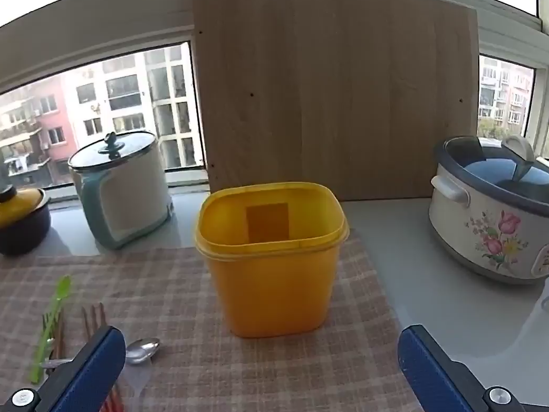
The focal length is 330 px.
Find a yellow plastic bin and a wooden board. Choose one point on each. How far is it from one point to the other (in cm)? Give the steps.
Yellow plastic bin: pixel (258, 264), depth ≈ 28.1 cm
Wooden board: pixel (334, 85), depth ≈ 51.0 cm
Offset in the image plane ≈ 31.0 cm
Depth offset = 51.0 - 28.1 = 22.9 cm
Distance = √(offset in the image plane² + depth offset²) = √(31.0² + 22.9²) = 38.5 cm
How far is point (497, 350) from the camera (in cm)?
30.5
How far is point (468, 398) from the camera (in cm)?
6.5
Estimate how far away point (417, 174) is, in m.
0.585
